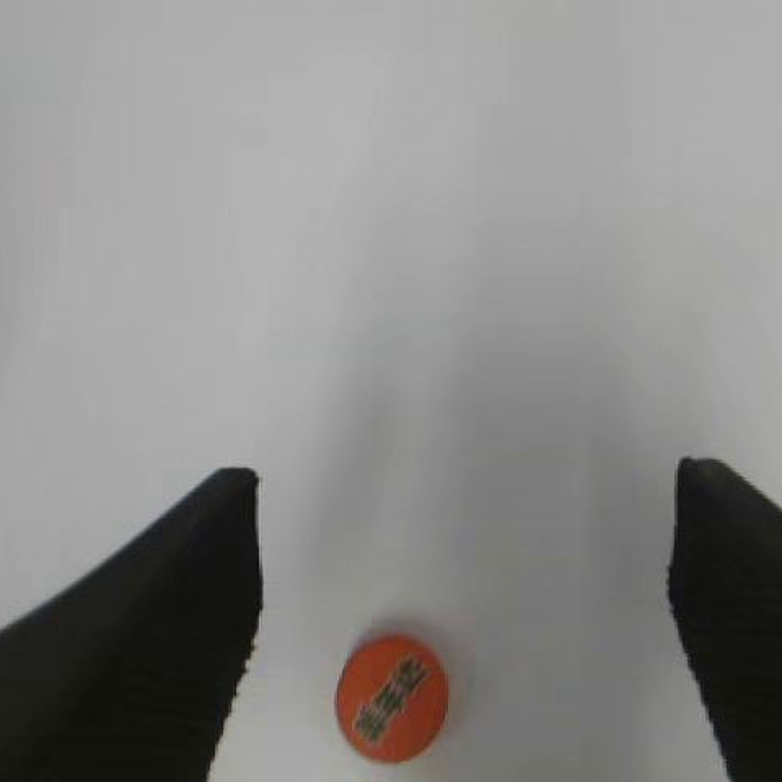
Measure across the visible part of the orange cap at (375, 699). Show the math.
Actual span ~ 2.8 cm
Edges: (336, 699), (447, 699)
Apparent span = 447 - 336 = 111 px
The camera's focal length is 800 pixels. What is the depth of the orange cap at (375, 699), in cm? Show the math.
Distance from the camera = focal length * actual span / apparent span = 800 * 2.8 / 111 = 20.2 cm
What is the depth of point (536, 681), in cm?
22.0
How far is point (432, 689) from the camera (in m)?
0.205
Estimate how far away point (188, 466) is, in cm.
22.7
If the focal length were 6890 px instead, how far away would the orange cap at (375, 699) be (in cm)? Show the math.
Distance from the camera = focal length * actual span / apparent span = 6890 * 2.8 / 111 = 173.8 cm
